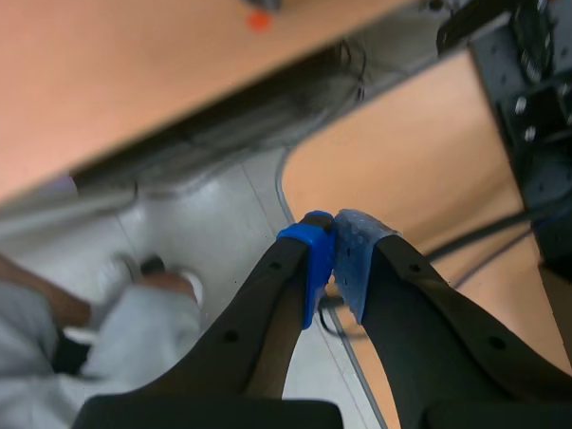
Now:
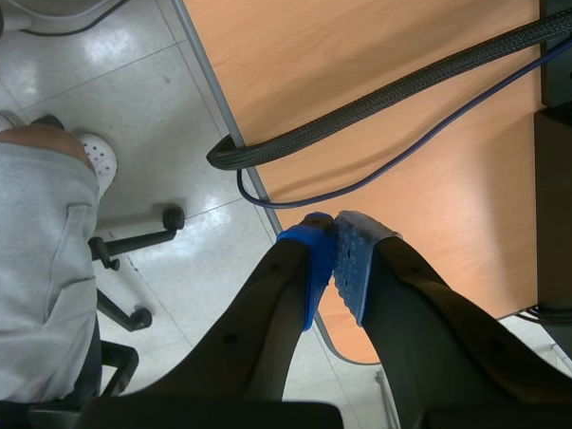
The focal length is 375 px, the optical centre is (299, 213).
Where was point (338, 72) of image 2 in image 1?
hidden
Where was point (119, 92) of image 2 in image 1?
[210, 236]
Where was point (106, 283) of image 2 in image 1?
hidden
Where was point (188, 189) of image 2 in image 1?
hidden
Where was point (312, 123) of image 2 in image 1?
hidden
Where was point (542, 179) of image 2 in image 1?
[556, 314]
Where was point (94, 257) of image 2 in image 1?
hidden
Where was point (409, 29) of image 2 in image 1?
[434, 216]
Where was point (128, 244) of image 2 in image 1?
hidden
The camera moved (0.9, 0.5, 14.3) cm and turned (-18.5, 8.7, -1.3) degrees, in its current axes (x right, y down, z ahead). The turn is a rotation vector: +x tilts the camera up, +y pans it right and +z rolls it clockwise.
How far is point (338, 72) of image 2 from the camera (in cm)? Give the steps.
In image 1: hidden, so can't triangulate
Depth by eye ≈ 28.0 cm
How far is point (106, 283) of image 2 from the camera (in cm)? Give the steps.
In image 1: hidden, so can't triangulate
Depth by eye ≈ 125.6 cm
